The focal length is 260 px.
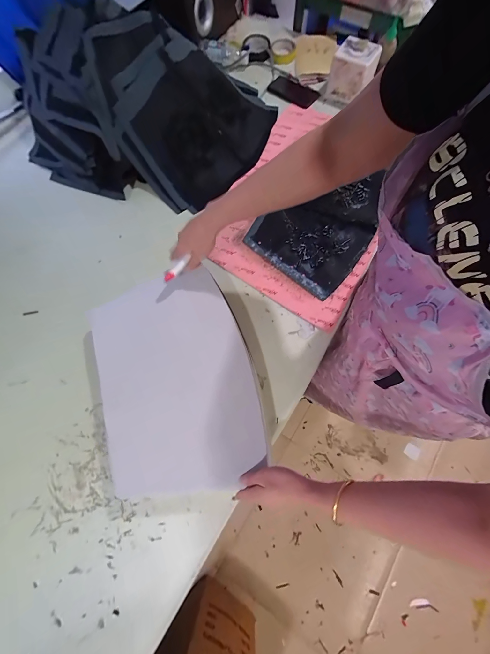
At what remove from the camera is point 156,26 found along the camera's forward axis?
0.636m

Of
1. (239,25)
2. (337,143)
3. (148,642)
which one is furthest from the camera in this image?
(239,25)

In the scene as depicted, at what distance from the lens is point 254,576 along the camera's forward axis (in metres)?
1.040

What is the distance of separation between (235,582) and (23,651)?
816 millimetres

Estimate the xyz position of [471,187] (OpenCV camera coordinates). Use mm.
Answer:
(171, -105, 192)

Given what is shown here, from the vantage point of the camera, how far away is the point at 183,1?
30.12 inches

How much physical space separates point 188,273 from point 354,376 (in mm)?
410

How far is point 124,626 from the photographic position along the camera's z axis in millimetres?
451

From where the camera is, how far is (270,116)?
0.834 meters

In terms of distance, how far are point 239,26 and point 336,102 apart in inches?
20.03

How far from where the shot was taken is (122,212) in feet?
2.421

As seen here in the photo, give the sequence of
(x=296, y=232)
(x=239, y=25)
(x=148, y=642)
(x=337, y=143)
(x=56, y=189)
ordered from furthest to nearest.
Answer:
(x=239, y=25) → (x=56, y=189) → (x=296, y=232) → (x=148, y=642) → (x=337, y=143)

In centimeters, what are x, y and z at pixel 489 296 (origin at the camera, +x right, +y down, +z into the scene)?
(18.1, -2.2, 19.0)

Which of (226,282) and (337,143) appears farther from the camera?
(226,282)

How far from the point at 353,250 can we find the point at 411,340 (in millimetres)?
483

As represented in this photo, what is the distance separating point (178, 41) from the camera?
672 mm

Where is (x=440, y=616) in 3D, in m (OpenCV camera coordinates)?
(0.753, 1.116, 0.988)

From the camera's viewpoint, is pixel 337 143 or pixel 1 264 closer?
pixel 337 143

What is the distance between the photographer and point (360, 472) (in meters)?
1.142

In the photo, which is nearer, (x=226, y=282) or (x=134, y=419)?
(x=134, y=419)

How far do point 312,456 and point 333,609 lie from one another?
1.770ft

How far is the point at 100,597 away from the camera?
46.7 centimetres

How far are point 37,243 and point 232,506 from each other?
2.683ft
